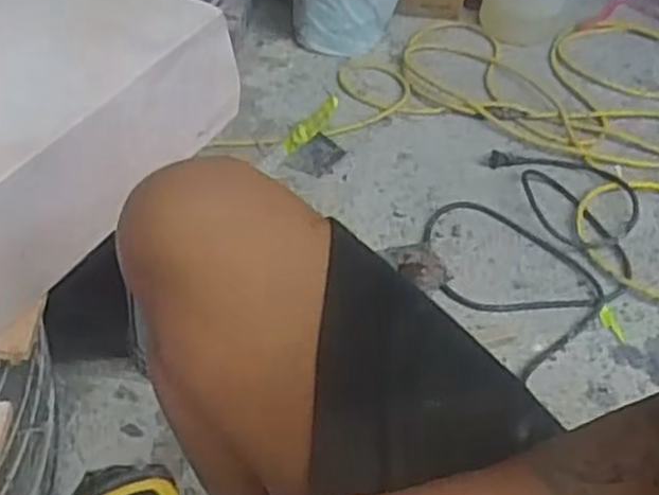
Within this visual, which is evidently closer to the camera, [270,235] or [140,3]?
[270,235]

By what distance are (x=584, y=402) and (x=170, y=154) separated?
567 mm

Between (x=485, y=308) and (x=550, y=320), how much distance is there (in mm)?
86

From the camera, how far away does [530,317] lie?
102.2 cm

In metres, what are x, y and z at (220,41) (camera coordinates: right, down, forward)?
(-0.098, -0.185, 0.690)

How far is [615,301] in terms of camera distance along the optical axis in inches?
41.65

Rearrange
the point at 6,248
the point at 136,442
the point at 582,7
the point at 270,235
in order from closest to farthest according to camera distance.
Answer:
the point at 270,235
the point at 6,248
the point at 136,442
the point at 582,7

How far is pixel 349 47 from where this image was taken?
1.44 meters

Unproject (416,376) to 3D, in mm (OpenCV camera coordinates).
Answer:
(48, 71, 433)

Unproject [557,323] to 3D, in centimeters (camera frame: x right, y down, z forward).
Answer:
(29.7, 9.9, 102.4)

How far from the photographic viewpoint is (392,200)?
115.8 centimetres

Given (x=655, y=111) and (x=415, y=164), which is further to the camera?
(x=655, y=111)

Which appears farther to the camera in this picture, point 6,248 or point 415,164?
point 415,164

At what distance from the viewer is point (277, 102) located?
130.5 cm

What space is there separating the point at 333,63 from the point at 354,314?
1.04m

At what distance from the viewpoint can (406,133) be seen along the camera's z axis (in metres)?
1.27

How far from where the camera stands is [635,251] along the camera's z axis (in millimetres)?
1133

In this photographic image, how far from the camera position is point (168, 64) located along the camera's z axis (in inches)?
25.16

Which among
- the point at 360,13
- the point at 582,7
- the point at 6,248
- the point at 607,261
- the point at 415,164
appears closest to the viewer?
the point at 6,248

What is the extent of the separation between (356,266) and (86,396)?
52.1 centimetres

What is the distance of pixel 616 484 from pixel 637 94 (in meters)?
1.21

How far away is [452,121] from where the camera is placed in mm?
1320

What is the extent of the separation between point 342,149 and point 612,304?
45.4 cm
